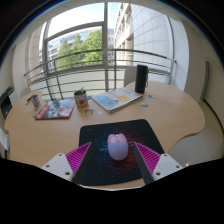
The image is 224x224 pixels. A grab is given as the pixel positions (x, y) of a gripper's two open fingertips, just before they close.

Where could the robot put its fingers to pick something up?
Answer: [[104, 148], [130, 146]]

